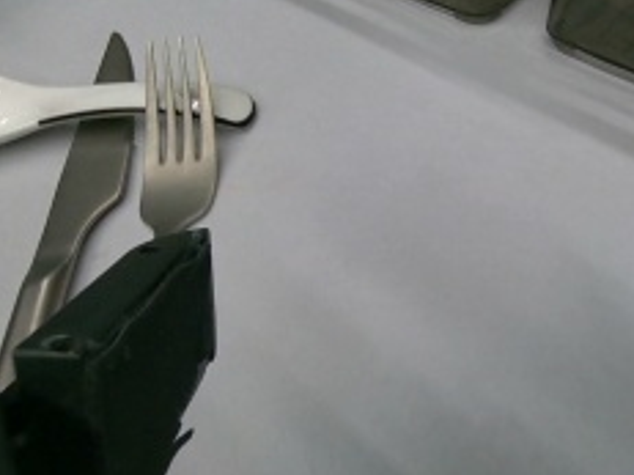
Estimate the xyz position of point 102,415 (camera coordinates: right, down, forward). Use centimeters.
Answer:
(-2.2, 1.8, 6.5)

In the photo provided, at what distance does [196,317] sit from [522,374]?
81 mm

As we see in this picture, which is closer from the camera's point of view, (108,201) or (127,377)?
(127,377)

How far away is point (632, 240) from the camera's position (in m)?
0.149

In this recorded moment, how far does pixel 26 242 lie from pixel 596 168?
0.170m

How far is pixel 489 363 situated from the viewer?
0.137 metres

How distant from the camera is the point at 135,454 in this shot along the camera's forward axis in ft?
0.236

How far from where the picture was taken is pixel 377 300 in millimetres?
153

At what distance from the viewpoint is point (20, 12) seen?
0.274 meters

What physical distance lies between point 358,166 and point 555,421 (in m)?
0.093

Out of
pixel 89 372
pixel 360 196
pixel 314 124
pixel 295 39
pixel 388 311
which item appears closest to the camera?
pixel 89 372

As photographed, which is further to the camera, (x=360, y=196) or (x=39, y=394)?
(x=360, y=196)

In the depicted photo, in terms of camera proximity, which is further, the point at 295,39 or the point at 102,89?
the point at 295,39

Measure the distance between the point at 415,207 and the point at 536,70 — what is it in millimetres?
73

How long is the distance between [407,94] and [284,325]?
92 millimetres

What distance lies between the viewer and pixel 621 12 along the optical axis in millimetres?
172

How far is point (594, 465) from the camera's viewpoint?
11.9 cm

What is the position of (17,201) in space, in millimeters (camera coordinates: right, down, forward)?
(-93, -11, 198)

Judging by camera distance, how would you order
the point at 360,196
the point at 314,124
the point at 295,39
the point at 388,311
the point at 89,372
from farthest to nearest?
the point at 295,39, the point at 314,124, the point at 360,196, the point at 388,311, the point at 89,372

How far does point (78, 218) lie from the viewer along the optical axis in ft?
0.607

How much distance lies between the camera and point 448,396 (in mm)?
134

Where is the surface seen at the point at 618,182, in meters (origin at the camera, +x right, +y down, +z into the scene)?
(0.086, -0.016, 0.161)

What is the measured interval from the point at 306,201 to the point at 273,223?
0.039ft
